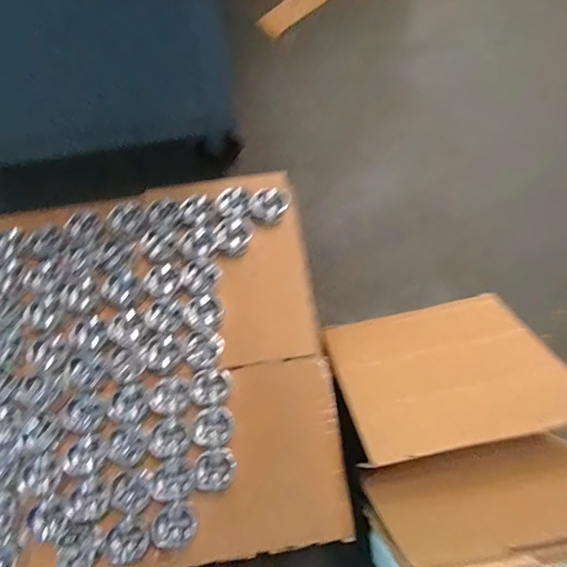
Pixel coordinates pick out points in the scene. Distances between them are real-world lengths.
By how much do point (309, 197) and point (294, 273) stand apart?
0.276 meters

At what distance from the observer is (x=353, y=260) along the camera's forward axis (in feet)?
3.869

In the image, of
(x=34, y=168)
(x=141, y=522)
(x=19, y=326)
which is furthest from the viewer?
(x=34, y=168)

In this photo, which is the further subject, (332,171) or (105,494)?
(332,171)

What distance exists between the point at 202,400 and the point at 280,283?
32.6 cm

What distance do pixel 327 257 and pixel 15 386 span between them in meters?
0.821

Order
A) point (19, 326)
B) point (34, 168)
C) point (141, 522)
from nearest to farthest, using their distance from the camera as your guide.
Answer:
point (141, 522) < point (19, 326) < point (34, 168)

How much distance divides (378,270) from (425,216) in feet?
0.647

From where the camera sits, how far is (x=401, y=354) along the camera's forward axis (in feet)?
3.257

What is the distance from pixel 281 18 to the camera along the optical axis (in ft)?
4.526

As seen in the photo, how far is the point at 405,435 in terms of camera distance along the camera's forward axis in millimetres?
829

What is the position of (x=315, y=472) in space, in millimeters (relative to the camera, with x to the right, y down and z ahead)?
(69, 409, 900)

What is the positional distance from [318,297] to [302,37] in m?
0.893

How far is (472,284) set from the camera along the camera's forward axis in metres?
1.130

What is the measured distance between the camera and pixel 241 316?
101.1cm

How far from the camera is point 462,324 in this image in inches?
41.72

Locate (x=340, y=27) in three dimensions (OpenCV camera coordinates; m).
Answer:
(0.195, -0.871, 1.410)

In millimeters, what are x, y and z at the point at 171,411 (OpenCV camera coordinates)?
(-244, 280, 909)

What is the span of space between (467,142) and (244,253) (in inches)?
29.33

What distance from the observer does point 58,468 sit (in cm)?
87.5

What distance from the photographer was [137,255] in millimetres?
1008

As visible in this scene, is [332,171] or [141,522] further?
[332,171]

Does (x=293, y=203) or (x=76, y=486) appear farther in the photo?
(x=293, y=203)
